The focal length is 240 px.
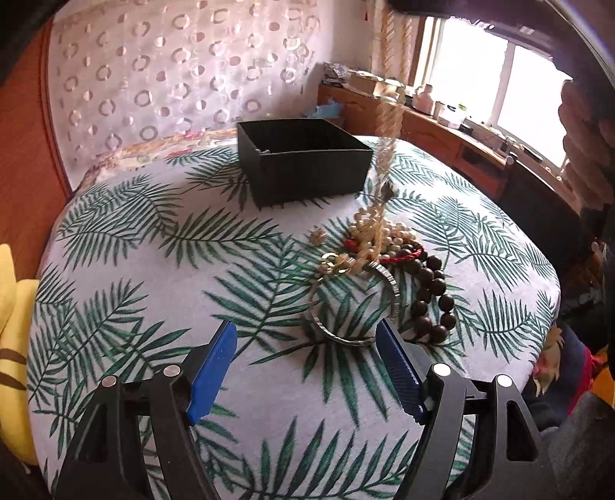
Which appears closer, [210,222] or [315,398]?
[315,398]

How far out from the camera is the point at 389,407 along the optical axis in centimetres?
11.8

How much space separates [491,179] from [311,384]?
1.378 meters

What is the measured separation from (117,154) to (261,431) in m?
1.439

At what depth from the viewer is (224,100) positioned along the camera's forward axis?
61.76 inches

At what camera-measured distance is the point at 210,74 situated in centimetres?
133.1

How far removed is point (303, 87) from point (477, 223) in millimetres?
2173

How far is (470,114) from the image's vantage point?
1.179 metres

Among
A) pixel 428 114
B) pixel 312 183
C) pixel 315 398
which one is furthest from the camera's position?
pixel 428 114

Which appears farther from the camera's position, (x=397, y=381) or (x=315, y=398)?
(x=315, y=398)

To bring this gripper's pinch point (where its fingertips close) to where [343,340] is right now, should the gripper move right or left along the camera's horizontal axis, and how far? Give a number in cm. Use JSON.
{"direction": "right", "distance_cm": 2.4}

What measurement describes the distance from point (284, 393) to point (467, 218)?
12.56 inches

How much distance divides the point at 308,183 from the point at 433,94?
1.725m

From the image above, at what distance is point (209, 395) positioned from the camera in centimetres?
7.3

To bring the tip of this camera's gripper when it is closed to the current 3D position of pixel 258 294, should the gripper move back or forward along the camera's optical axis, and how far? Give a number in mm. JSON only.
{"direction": "forward", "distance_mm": 33}

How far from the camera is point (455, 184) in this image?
0.352 metres

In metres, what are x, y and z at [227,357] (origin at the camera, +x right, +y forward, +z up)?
(-0.037, 0.098, -0.044)

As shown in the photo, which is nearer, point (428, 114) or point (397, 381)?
point (397, 381)

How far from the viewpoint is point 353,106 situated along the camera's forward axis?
159.9 centimetres

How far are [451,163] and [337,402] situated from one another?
1461mm

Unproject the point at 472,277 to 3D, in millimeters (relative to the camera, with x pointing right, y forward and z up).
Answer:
(170, 200, -15)

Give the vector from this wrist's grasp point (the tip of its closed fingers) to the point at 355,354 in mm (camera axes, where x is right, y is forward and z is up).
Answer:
(31, 11, -24)

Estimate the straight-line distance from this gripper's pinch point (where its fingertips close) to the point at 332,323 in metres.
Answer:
0.030

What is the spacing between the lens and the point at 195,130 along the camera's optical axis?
163.3 centimetres

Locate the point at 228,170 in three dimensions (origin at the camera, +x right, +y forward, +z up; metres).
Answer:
(-0.103, 0.281, 0.120)

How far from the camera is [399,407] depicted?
0.385 feet

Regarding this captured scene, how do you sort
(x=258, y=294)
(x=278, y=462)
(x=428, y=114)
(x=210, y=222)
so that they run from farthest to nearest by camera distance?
1. (x=428, y=114)
2. (x=210, y=222)
3. (x=258, y=294)
4. (x=278, y=462)
